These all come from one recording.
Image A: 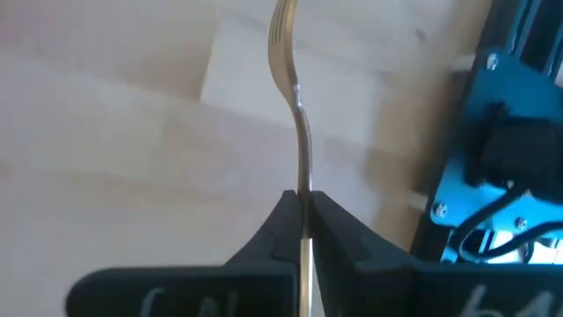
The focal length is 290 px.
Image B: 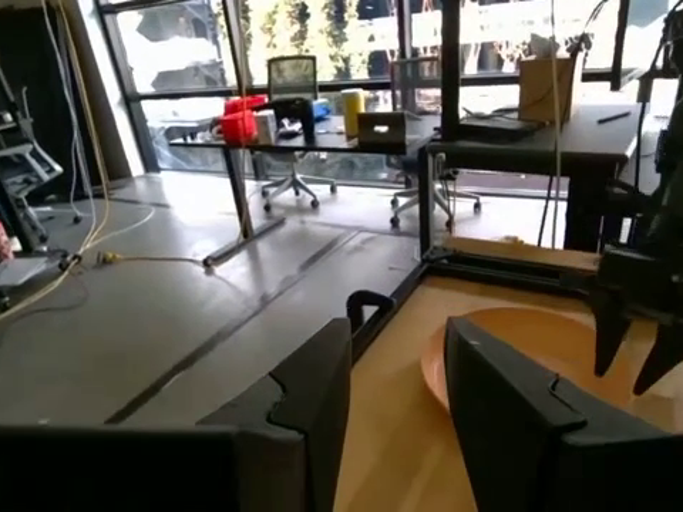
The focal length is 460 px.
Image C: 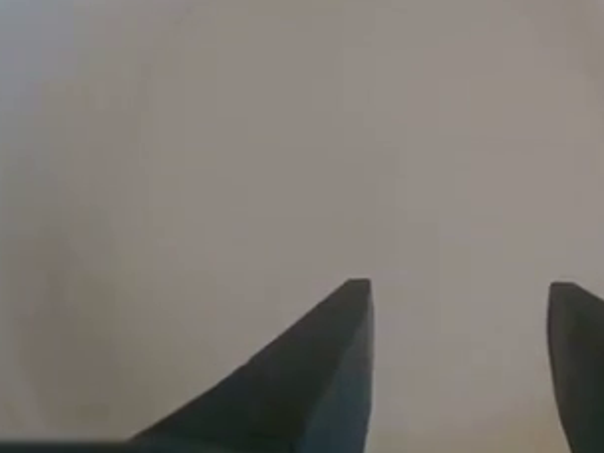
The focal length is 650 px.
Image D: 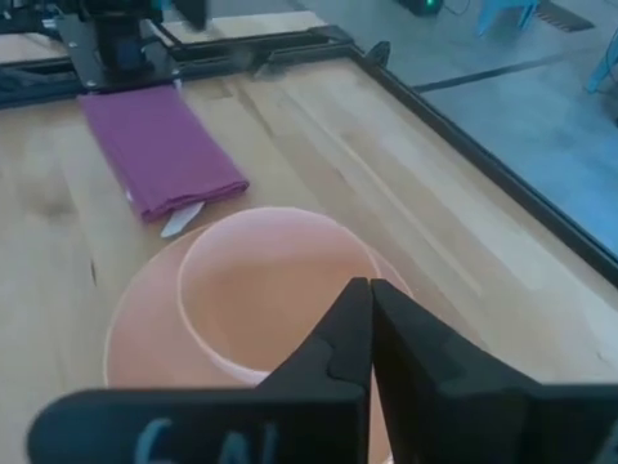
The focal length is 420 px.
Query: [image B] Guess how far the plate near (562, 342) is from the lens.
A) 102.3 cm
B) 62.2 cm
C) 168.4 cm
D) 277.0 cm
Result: B
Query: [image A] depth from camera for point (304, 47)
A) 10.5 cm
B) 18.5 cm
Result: B
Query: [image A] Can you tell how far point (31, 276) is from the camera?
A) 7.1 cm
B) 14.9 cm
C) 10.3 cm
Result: B
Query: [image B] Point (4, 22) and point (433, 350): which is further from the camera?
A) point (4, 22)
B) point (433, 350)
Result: A
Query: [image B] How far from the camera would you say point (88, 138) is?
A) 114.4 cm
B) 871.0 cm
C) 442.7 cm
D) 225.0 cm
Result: C
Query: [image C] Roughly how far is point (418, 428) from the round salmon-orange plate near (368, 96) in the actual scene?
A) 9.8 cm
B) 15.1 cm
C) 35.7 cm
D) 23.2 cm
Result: A
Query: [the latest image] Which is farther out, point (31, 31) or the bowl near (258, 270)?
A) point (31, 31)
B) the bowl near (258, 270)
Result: A
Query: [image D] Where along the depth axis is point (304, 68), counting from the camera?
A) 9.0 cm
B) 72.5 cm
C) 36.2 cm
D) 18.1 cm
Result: B
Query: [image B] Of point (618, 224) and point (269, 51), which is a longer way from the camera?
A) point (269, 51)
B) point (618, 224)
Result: A
